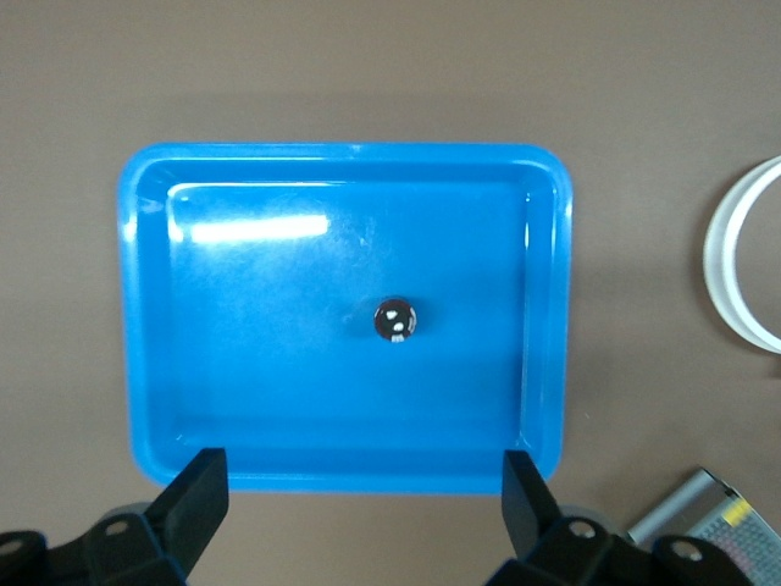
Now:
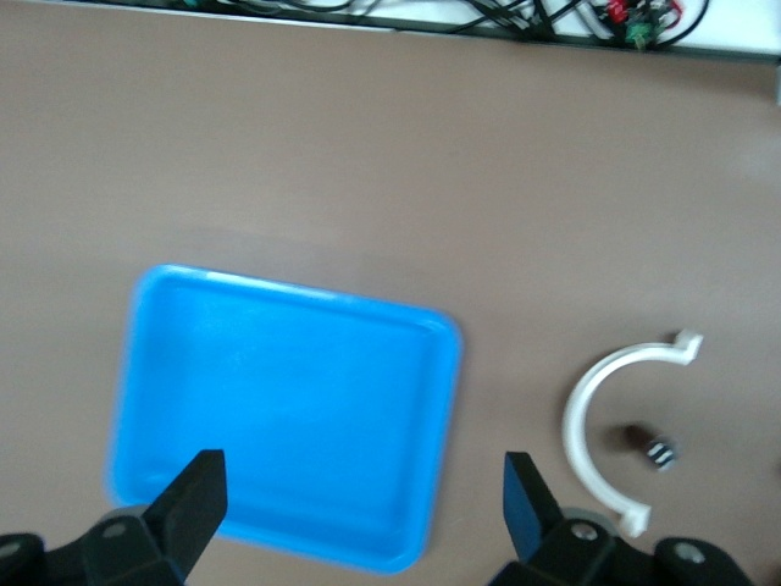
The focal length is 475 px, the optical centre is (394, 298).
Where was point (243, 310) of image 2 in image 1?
[268, 197]
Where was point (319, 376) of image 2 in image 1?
[385, 265]
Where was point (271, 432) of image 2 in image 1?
[336, 351]
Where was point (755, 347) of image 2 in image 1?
out of view
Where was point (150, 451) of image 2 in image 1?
[180, 407]
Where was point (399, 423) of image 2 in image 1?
[499, 304]
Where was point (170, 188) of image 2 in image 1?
[132, 46]
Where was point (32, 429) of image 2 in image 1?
[13, 411]
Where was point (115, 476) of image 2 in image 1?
[142, 446]
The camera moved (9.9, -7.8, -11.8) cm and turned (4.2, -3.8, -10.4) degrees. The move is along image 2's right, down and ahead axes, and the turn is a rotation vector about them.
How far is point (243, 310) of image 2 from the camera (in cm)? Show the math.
In image 1: (268, 197)
Lens distortion: small
With the camera's turn undone = (268, 197) rotated by (-4.2, 3.8, 10.4) degrees = (319, 216)
Disparity in y = 216 - 310 = -94 px
Pixels from centre = 216 - 298 = -82 px
Depth = (focal length * move down - pixels from centre * move ahead) / disparity = (475 * (-7.8) - (-82) * (-11.8)) / (-94) = (-3705 - 967.6) / (-94) = -4672.6 / (-94) = 49.7 cm
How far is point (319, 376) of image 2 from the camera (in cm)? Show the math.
In image 1: (385, 265)
Lens distortion: small
With the camera's turn undone = (385, 265) rotated by (-4.2, 3.8, 10.4) degrees = (419, 301)
Disparity in x = 419 - 319 = 100 px
Pixels from centre = 419 - 394 = 25 px
Depth = (focal length * move right - pixels from centre * move ahead) / disparity = (475 * 9.9 - 25 * (-11.8)) / 100 = (4702.5 - (-295)) / 100 = 4997.5 / 100 = 50.0 cm
